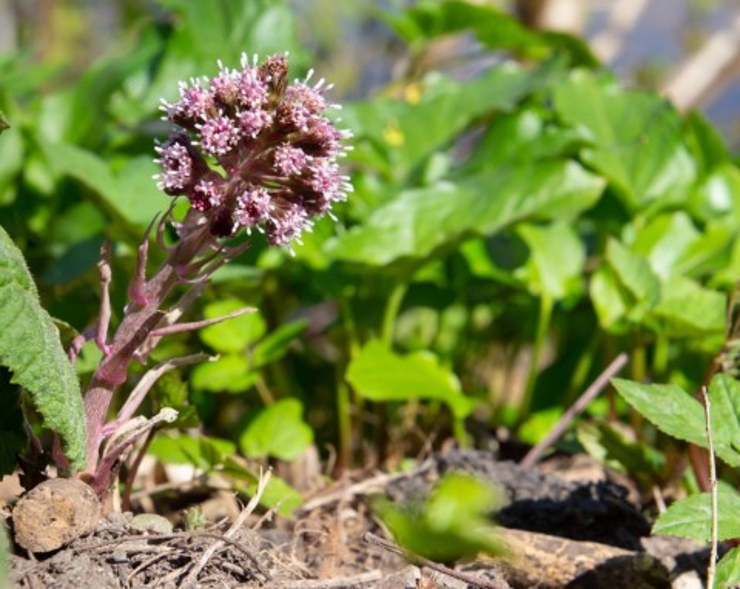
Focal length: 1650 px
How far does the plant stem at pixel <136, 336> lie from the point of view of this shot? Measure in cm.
About 47.2 cm
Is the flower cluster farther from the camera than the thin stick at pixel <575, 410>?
No
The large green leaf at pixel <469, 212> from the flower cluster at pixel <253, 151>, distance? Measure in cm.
About 18.5 cm
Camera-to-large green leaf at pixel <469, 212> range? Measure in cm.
About 63.0 cm
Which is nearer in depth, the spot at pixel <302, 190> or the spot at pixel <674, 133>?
The spot at pixel <302, 190>
